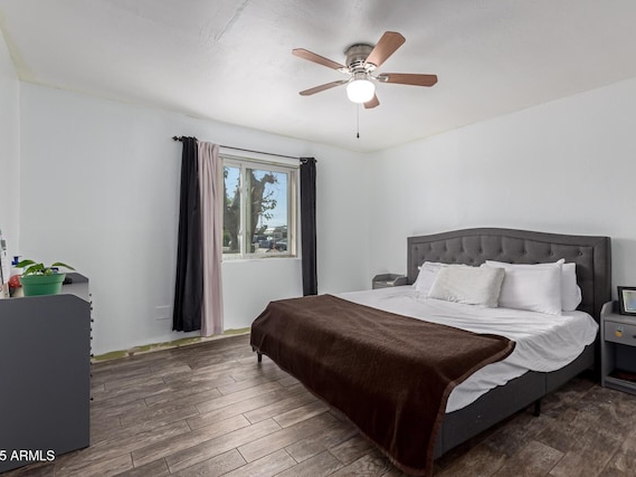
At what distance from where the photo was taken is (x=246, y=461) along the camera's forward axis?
183 centimetres

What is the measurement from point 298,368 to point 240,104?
2563 millimetres

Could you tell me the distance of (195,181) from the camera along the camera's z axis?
3723 mm

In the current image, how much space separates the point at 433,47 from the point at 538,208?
2.00m

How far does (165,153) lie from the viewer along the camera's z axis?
12.1ft

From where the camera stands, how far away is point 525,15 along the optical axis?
76.7 inches

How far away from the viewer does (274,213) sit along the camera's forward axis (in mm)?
4552

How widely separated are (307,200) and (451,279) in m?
2.15

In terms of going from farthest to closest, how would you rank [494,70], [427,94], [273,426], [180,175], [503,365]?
[180,175] → [427,94] → [494,70] → [273,426] → [503,365]

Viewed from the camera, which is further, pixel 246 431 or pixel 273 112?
pixel 273 112

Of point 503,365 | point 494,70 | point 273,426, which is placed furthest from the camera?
point 494,70

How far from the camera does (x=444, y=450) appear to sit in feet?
5.24

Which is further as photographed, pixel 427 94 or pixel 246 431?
pixel 427 94

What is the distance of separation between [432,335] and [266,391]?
140 cm

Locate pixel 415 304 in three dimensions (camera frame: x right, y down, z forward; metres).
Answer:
(0.92, 0.62, 3.12)

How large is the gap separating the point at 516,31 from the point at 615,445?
258 cm

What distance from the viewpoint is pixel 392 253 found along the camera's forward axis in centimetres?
493

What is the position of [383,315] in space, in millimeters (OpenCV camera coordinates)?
(533, 618, 2665)

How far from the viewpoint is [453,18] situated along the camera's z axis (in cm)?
200

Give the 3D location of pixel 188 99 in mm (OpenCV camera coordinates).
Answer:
(-1256, -1350, 3330)

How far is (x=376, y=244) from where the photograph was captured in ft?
17.1

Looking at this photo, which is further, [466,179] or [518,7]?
[466,179]

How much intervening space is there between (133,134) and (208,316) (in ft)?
6.73
